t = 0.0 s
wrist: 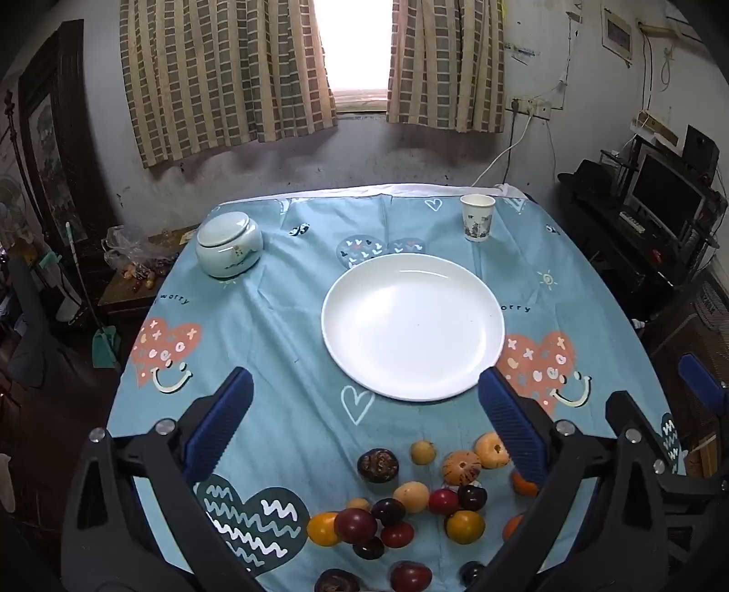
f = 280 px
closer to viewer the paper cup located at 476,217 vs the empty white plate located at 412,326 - the empty white plate
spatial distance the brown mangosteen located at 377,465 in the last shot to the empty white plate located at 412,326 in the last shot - 20.2 cm
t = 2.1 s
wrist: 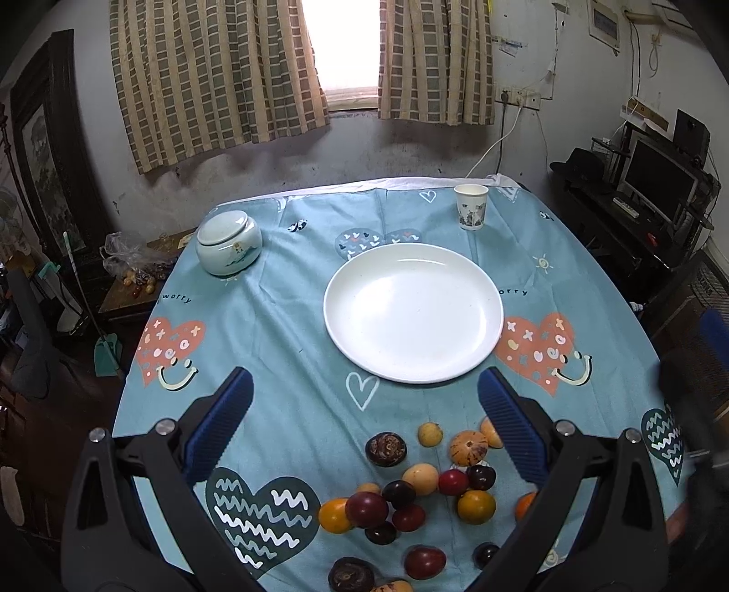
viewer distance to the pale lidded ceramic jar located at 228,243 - 45.2 cm
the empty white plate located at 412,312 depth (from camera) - 40.2 cm
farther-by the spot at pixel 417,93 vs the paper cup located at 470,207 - 29.6 cm
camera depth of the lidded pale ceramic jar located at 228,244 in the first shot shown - 44.6 cm
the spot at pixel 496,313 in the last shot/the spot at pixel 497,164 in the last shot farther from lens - the spot at pixel 497,164 in the last shot
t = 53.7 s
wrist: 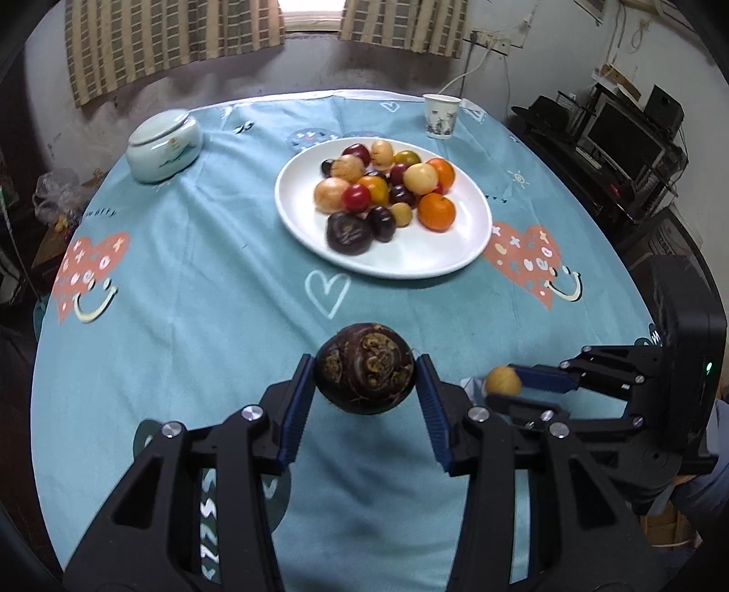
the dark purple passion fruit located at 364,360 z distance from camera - 10.8 cm
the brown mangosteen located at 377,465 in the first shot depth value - 25.0 cm
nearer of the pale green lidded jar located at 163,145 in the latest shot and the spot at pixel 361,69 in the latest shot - the pale green lidded jar located at 163,145 in the latest shot
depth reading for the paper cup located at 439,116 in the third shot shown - 42.8 cm
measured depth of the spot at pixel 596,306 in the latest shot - 28.9 cm
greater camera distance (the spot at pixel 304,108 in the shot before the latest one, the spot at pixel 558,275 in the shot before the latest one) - the spot at pixel 304,108 in the shot before the latest one
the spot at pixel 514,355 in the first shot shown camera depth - 35.0 cm
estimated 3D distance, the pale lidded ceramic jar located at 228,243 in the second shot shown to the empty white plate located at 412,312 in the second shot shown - 33.5 cm
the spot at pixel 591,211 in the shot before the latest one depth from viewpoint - 86.4 cm
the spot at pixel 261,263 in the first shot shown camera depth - 50.8 cm
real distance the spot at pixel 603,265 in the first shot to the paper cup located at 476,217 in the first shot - 110.5 cm
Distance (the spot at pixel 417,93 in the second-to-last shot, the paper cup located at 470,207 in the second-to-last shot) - 60.8 cm
